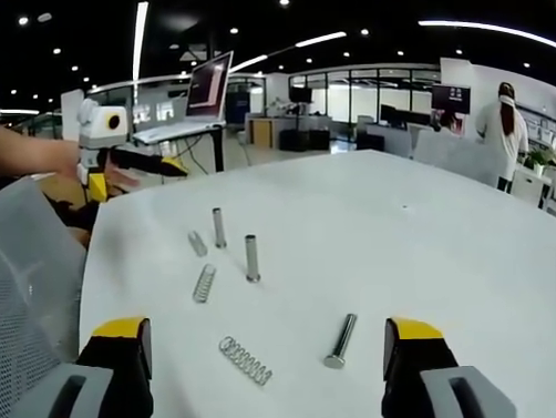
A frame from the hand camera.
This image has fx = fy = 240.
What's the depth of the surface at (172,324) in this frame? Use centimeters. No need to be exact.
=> 20 cm
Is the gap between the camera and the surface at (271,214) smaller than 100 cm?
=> yes
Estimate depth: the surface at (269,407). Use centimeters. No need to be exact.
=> 12 cm
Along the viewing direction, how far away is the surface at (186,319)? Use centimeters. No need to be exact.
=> 20 cm
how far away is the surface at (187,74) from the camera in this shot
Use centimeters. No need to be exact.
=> 482 cm
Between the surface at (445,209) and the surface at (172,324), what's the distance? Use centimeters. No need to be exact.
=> 59 cm
